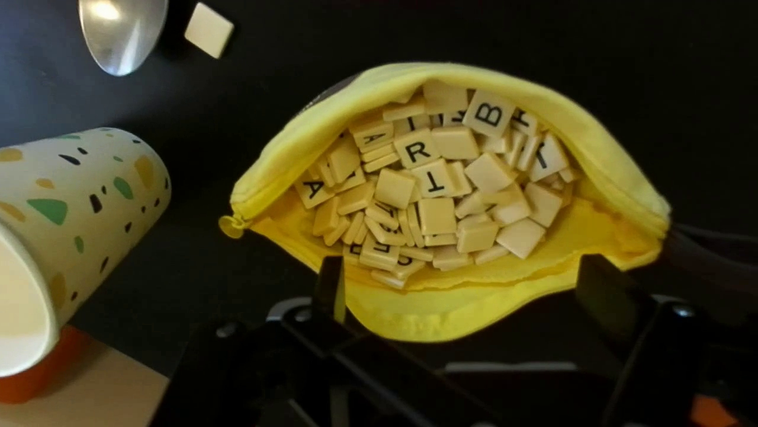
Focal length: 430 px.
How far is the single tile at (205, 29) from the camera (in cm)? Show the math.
Real span ≈ 2.1 cm
Edge pixels: (189, 19), (227, 42)
Span in the image = √((227 − 189)² + (42 − 19)²) = 44 px
Depth = focal length × real span ÷ span in the image = 430 × 2.1 ÷ 44 = 20.5 cm
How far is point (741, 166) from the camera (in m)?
0.22
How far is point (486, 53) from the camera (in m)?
0.21
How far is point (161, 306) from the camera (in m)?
0.30
